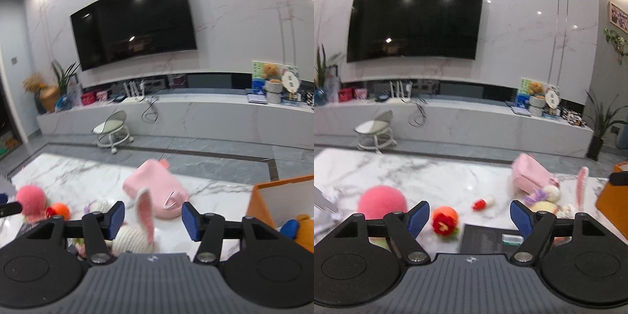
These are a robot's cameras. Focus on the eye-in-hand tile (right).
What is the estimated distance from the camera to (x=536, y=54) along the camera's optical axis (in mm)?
1346

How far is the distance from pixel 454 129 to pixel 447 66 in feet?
1.87

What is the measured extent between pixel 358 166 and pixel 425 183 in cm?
19.5

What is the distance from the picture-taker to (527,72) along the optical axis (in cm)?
143.7

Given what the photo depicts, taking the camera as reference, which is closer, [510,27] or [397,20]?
[397,20]

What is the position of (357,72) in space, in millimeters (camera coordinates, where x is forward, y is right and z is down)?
(1373, -1120, -845)

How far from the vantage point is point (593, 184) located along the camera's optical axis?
17.85 inches

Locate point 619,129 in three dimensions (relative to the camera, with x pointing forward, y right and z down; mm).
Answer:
(1681, 1881, -366)

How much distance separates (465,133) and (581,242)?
1.41m

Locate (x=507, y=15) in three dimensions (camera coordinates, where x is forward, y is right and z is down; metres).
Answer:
(1.175, 0.315, -1.218)

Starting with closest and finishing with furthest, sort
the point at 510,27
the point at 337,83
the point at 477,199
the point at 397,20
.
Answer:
the point at 477,199, the point at 397,20, the point at 510,27, the point at 337,83

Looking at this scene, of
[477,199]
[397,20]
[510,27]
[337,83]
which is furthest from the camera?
[337,83]

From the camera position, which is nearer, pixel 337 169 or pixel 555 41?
pixel 337 169

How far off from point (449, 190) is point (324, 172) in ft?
1.13

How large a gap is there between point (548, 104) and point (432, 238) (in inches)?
59.85

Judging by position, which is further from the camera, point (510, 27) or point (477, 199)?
point (510, 27)

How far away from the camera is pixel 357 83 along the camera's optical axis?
4.752ft

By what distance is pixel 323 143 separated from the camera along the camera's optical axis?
125.9cm

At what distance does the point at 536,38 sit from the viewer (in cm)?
127.1

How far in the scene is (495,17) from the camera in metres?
1.19

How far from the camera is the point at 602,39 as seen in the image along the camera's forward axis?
1.18 meters

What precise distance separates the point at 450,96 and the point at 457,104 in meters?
0.17

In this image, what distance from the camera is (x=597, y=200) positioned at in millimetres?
355
